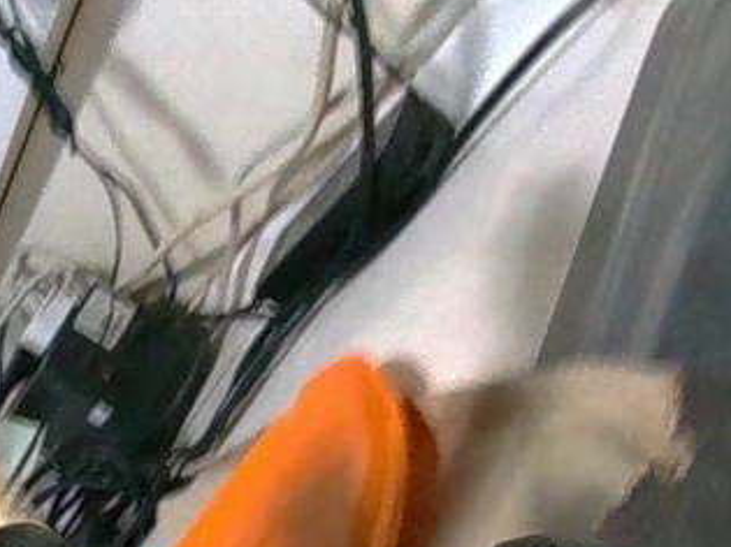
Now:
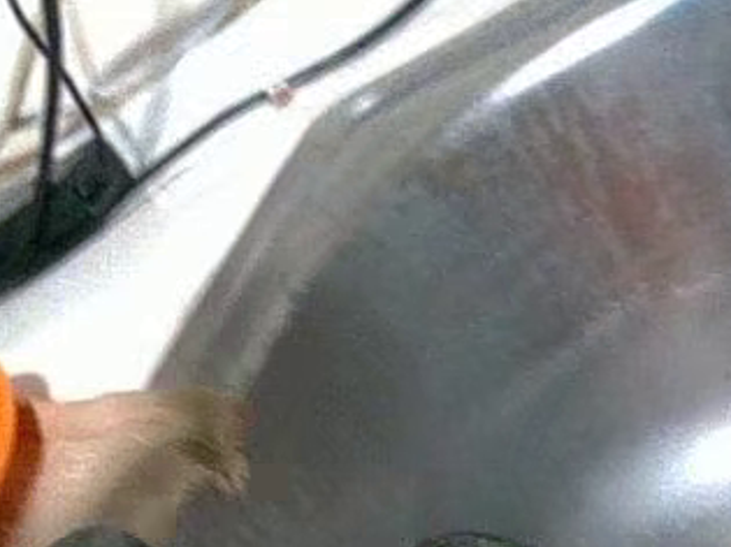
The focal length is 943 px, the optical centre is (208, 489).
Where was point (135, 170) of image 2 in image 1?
[459, 116]
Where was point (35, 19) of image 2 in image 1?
out of view
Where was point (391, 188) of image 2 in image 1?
out of view
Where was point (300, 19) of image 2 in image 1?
out of view
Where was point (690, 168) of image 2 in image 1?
out of view
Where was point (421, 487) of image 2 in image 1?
out of view
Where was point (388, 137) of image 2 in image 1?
out of view
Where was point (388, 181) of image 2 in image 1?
out of view
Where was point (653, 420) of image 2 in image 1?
out of view
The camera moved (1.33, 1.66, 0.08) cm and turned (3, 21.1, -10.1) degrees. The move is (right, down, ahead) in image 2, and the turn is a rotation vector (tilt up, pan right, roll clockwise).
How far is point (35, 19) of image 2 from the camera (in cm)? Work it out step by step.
Match in image 1: out of view, so can't triangulate
Estimated depth ≈ 46.1 cm
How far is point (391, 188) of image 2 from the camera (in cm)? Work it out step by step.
Match in image 1: out of view, so can't triangulate
Estimated depth ≈ 29.7 cm
